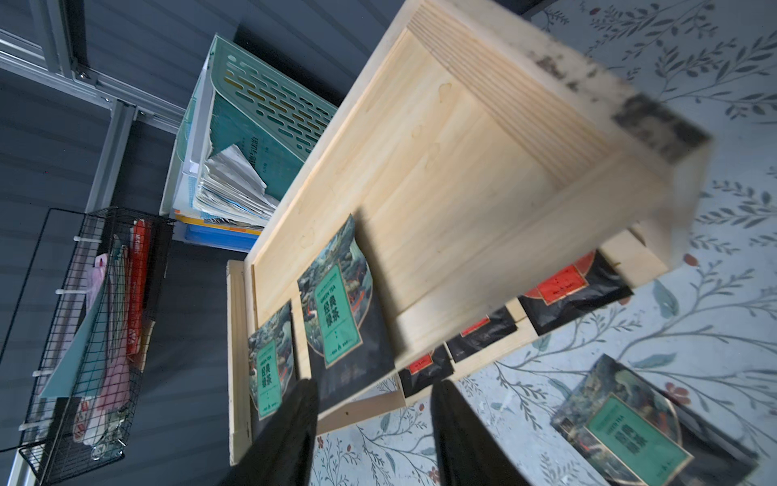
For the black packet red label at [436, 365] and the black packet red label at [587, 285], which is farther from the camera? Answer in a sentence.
I'd go with the black packet red label at [436, 365].

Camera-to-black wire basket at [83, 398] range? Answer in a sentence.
I'd say 453 millimetres.

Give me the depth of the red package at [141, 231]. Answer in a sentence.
The depth is 447 millimetres.

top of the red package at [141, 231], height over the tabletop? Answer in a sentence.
Its top is 305 millimetres up.

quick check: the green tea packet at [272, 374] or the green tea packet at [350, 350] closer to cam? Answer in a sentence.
The green tea packet at [350, 350] is in front.

